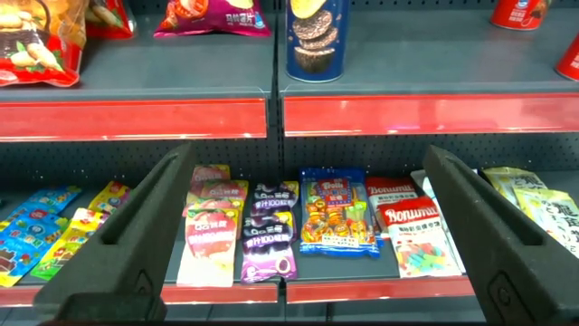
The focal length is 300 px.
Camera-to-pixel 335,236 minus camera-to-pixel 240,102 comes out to 12.7 inches.
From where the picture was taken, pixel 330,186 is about 27.8 inches away.
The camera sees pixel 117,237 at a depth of 3.2 inches.
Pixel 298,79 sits 12.4 inches from the camera.
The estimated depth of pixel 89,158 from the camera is 28.3 inches.
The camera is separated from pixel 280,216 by 26.3 inches.
